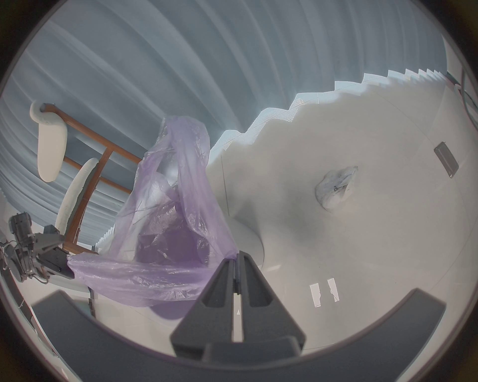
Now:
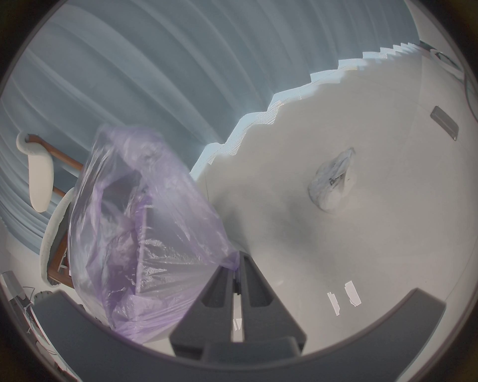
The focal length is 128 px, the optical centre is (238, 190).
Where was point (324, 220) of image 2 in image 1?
[323, 216]
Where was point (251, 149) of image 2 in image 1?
[269, 143]
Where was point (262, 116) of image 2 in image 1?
[282, 113]
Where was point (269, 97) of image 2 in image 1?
[293, 96]
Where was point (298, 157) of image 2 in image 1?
[311, 160]
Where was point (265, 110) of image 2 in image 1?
[287, 108]
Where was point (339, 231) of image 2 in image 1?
[333, 227]
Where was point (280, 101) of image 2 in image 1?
[301, 101]
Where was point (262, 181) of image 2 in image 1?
[276, 175]
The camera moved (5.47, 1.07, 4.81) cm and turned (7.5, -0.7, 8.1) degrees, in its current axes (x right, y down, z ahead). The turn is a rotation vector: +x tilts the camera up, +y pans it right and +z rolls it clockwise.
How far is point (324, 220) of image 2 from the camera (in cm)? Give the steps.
In image 1: (323, 216)
Lens distortion: too large to triangulate
Depth ≈ 21.9 cm
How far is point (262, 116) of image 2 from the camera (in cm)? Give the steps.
In image 1: (282, 113)
Lens distortion: too large to triangulate
Depth ≈ 48.5 cm
